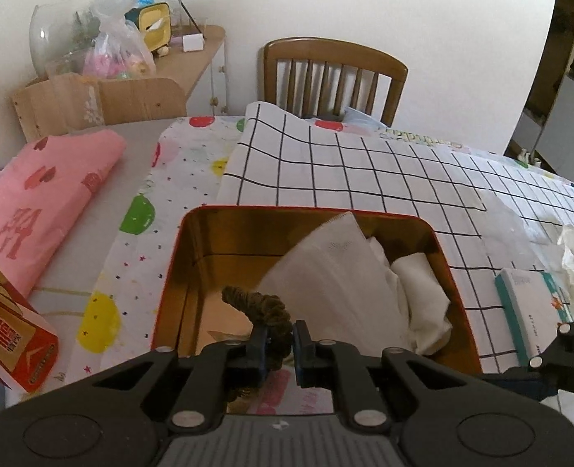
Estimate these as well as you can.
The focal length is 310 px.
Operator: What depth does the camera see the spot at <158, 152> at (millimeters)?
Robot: 355
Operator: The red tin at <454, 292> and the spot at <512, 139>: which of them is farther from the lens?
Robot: spot at <512, 139>
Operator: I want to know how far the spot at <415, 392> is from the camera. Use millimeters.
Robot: 62
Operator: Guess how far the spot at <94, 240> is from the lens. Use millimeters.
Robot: 266
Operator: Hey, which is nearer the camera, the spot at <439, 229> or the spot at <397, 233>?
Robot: spot at <397, 233>
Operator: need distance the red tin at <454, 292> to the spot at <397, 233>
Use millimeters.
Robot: 68
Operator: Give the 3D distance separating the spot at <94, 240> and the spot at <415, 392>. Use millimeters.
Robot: 304
